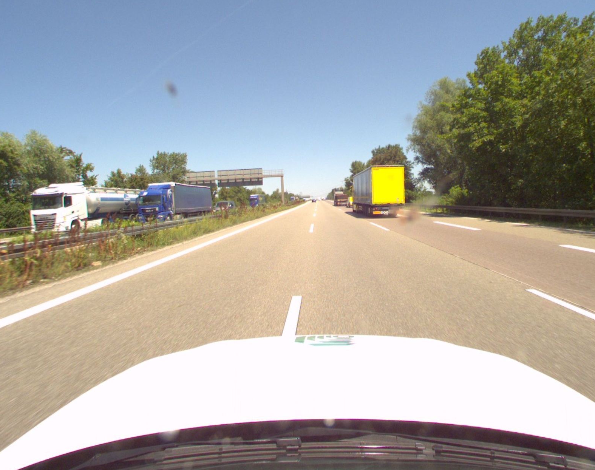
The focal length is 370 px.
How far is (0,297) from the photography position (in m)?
6.97

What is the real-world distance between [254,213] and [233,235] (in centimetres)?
1709

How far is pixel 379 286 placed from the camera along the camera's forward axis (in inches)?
255

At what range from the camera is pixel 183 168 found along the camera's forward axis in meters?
76.0

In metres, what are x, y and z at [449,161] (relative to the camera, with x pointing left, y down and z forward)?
(-25.00, -11.81, 57.54)

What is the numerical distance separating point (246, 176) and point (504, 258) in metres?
70.5

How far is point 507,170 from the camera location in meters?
24.7

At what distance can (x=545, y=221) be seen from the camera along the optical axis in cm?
1987

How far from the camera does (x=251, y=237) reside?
15889mm

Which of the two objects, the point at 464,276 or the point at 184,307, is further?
the point at 464,276

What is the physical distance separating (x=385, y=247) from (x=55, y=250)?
9038 mm

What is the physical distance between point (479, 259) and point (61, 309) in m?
8.39

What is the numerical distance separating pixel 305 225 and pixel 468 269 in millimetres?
15020

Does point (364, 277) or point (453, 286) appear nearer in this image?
point (453, 286)

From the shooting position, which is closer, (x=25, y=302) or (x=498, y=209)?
(x=25, y=302)

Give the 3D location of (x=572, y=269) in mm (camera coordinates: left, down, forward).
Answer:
(-5499, 681, 7097)

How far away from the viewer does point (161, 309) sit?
562 centimetres

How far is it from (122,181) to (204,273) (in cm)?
5385

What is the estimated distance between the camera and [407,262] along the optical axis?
342 inches

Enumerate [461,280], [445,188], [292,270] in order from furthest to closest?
[445,188], [292,270], [461,280]

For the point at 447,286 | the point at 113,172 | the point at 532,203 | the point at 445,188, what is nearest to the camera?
the point at 447,286

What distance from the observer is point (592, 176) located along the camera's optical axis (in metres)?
17.5

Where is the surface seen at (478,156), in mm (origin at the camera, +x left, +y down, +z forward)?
(-12527, -5361, 24118)
